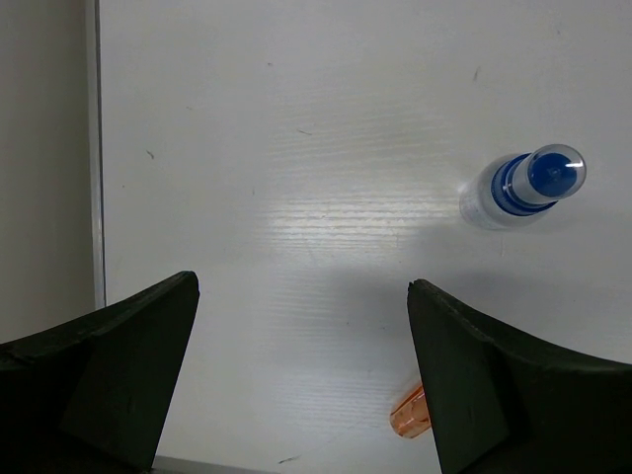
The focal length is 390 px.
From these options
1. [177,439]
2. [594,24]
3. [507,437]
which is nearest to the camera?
[507,437]

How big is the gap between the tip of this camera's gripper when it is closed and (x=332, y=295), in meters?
0.120

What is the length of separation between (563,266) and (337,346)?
5.87 inches

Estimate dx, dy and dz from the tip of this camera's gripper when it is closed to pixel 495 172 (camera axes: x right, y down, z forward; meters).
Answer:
(0.078, -0.044, 0.004)

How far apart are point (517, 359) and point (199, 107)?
0.282m

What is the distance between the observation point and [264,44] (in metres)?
0.278

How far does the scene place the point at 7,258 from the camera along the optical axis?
30.2 centimetres

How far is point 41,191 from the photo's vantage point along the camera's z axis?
327 millimetres

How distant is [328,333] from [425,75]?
0.597ft

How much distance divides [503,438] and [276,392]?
226 mm

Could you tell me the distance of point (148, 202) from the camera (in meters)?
0.305

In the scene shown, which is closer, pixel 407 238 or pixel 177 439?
pixel 407 238

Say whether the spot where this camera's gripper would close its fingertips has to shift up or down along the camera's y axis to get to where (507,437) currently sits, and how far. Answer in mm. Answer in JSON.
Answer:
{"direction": "down", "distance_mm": 20}

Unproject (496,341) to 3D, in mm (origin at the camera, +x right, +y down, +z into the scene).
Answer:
(39, 22, 84)

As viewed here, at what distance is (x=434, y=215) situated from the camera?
9.76 inches

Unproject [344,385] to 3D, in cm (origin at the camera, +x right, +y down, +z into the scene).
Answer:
(1.9, 9.9, 26.5)

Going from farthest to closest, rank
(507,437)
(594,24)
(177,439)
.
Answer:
(177,439) → (594,24) → (507,437)

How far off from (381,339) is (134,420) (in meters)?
0.182

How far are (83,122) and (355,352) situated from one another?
0.299 m

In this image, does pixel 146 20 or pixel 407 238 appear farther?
pixel 146 20

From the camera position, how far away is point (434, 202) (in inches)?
9.76

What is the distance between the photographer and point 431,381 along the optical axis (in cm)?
11.7

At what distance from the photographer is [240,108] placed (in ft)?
0.929

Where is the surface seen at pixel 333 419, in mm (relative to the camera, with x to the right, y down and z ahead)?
(12, 124, 267)

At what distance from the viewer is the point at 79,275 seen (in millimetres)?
336

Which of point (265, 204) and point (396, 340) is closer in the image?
point (396, 340)

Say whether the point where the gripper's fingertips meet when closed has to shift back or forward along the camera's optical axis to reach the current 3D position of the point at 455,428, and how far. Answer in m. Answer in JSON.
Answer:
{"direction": "back", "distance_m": 0.052}
